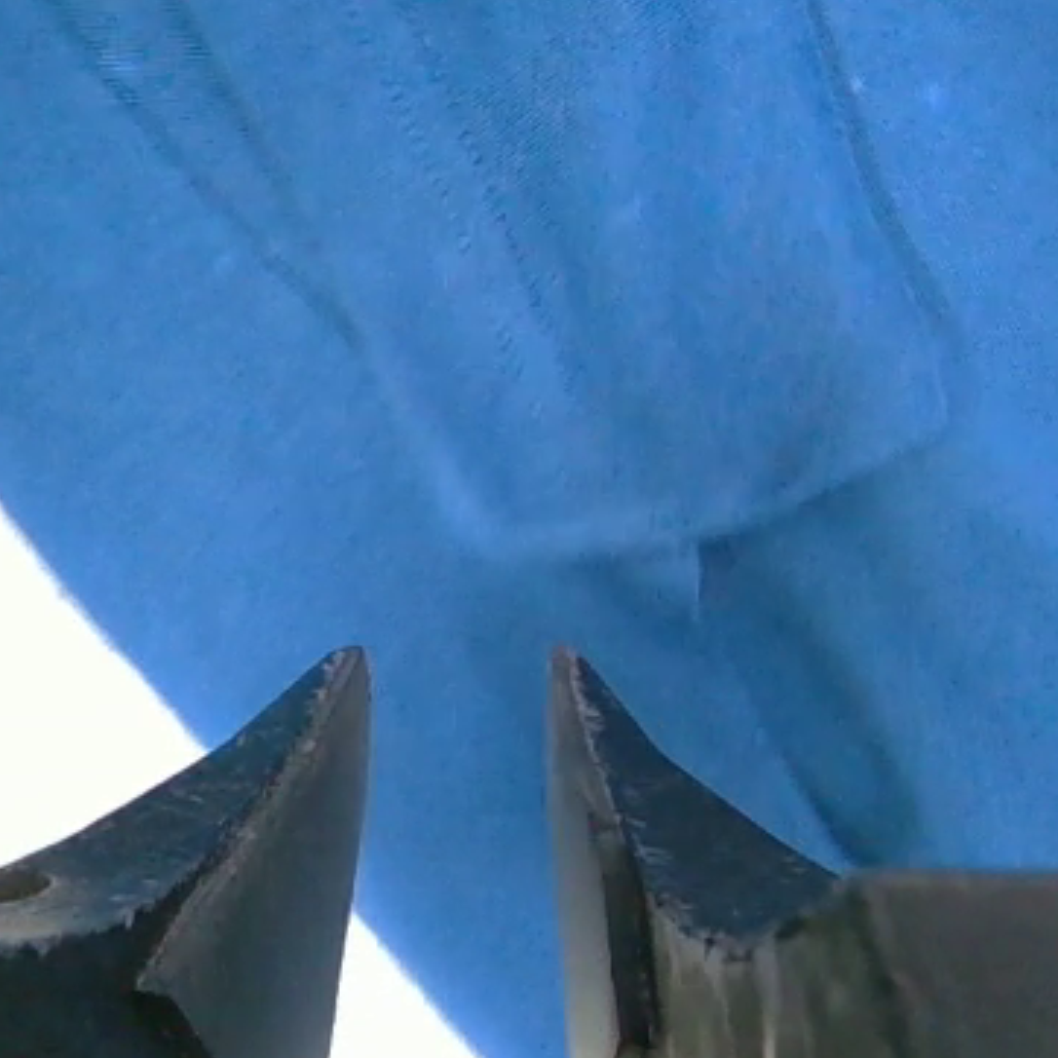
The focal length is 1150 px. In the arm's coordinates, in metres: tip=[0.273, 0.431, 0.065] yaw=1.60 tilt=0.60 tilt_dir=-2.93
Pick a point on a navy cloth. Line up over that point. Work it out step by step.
Navy cloth: pixel (811, 279)
Spot straight below the gripper: (488, 596)
Gap right in the image: about 0.045 m
Gap up in the image: about 0.049 m
Image right, in the arm's axes = (cos(yaw), sin(yaw)) = (cos(1.60), sin(1.60)) = (-0.029, 1.000)
Image up, in the arm's axes = (-sin(yaw), cos(yaw)) = (-1.000, -0.029)
Move = gap right * image right + gap up * image up = 0.045 * (-0.029, 1.000) + 0.049 * (-1.000, -0.029) = (-0.050, 0.044) m
Goal = tip + move = (0.273, 0.431) + (-0.050, 0.044) = (0.223, 0.475) m
Distance to move = sqrt((-0.050)^2 + 0.044^2) = 0.067 m
Lined up to begin with (within 0.02 m)? 0.067 >= 0.02, so no
